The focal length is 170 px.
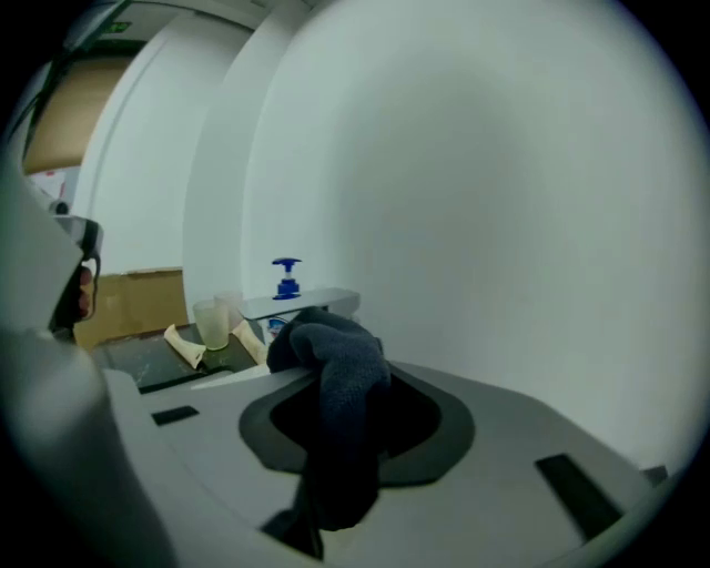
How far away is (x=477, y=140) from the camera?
10.9 centimetres

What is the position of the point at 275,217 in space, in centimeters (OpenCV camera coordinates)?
(-18.6, -13.9, 35.1)

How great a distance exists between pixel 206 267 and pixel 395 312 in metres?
0.60

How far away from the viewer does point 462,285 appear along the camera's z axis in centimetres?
13.9

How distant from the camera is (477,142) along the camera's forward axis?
0.11 m

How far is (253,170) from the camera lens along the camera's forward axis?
0.44 m

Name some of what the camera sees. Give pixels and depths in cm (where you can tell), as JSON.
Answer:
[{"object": "faucet", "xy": [316, 301], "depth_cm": 12.4}, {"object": "cloth", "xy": [342, 427]}]

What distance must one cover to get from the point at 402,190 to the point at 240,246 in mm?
580

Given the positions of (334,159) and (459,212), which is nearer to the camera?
(459,212)

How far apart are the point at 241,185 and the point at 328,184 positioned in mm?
479

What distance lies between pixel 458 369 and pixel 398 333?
7.6 cm

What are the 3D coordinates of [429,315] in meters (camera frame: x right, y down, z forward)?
(0.075, 0.038, 0.162)

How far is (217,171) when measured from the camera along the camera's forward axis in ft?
1.34

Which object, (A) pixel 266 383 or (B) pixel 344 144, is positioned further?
(B) pixel 344 144

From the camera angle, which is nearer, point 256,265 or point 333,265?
point 333,265

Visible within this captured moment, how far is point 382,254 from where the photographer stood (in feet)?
0.62

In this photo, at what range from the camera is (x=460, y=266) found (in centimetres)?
13.8

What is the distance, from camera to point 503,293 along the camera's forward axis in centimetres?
11.6
